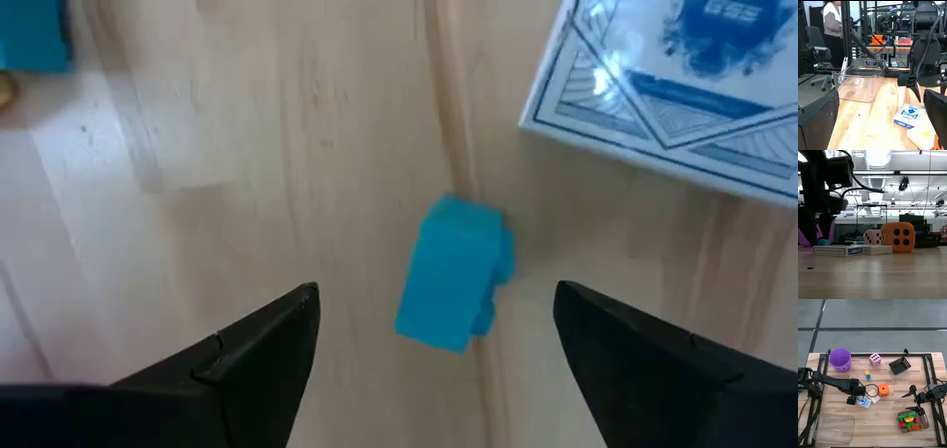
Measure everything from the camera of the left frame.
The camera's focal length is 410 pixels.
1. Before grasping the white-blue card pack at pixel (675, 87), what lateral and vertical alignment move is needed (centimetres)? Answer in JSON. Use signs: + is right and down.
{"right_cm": 4.9, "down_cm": -5.5}
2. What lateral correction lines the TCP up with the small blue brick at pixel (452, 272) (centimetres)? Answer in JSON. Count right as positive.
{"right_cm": 0.2}
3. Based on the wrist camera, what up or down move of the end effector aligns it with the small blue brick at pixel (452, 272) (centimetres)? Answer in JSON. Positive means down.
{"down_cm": -1.2}
